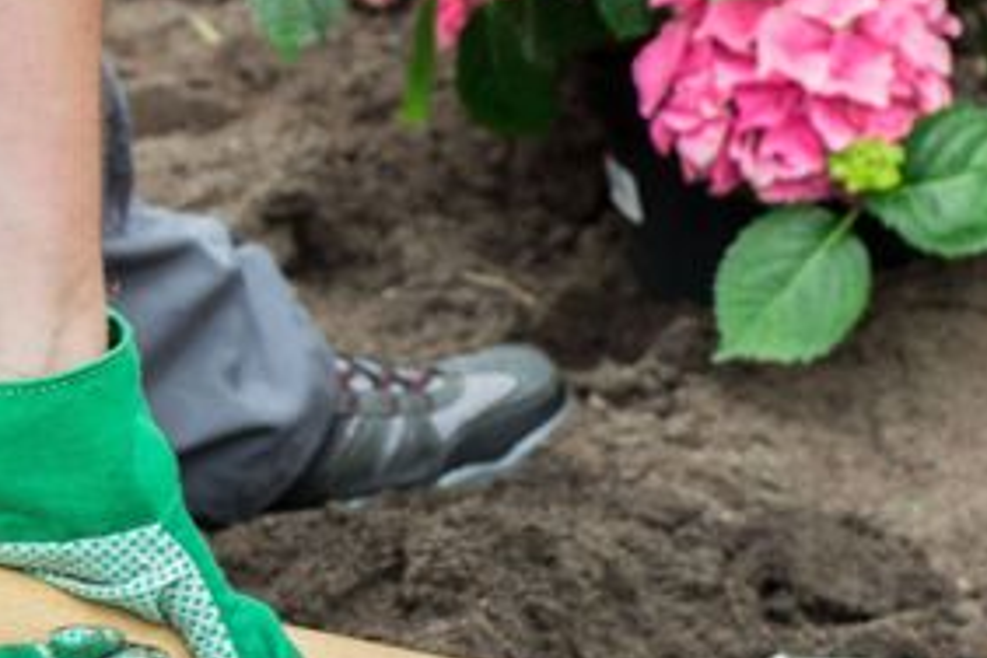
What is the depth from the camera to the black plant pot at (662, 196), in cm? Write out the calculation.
Edge pixels: (584, 71), (731, 244)
True size across the line of sight ≈ 22.9 cm
Size in pixels = √((731 − 584)² + (244 − 71)²) = 227 px
Focal length ≈ 3260 px
Distance = focal length × true size / size in pixels = 3260 × 22.9 / 227 = 328.9 cm
